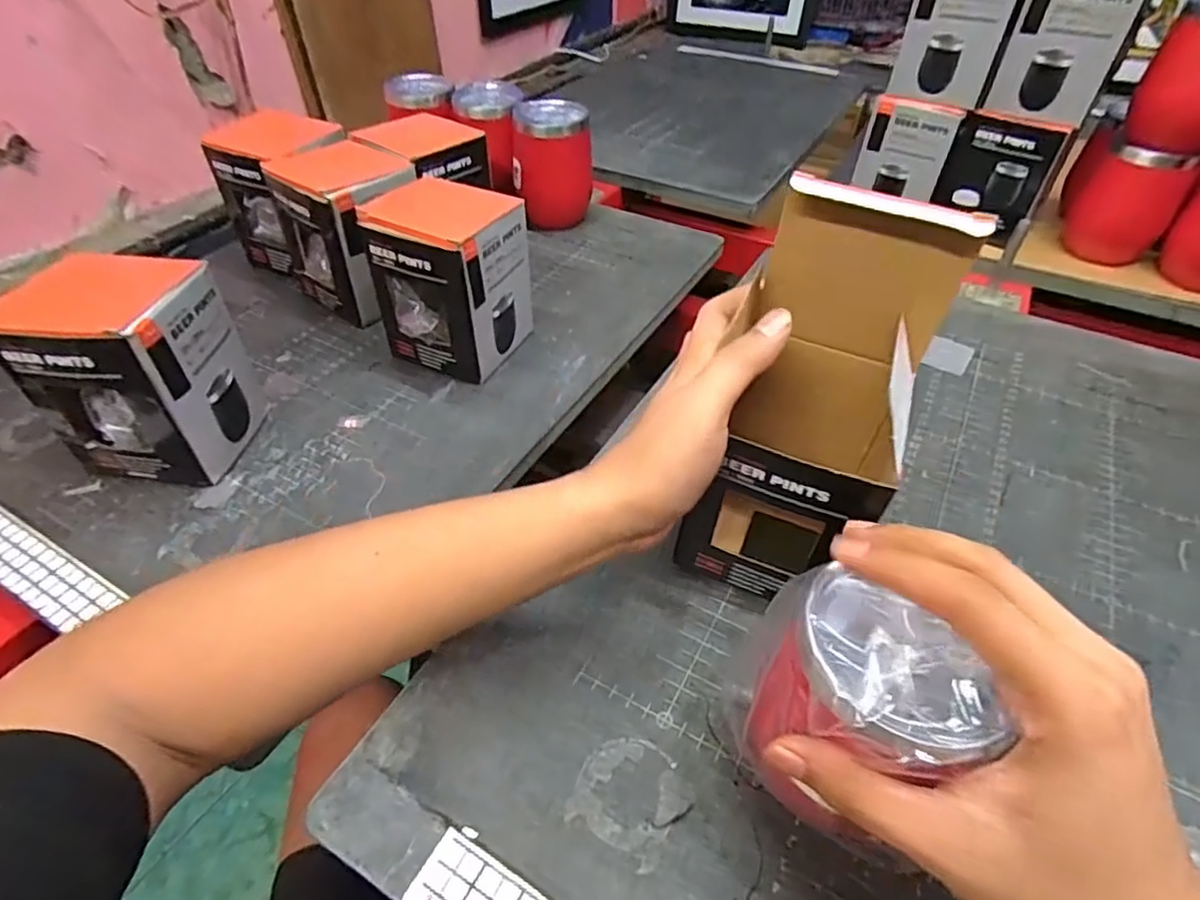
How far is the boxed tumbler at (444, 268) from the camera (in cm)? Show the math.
Endpoints: (449, 180), (449, 376)
Real size ≈ 15.7 cm
Size in pixels = 376 − 180 = 196 px
Focal length ≈ 630 px
Distance from the camera = focal length × real size ÷ size in pixels = 630 × 15.7 ÷ 196 = 50.5 cm
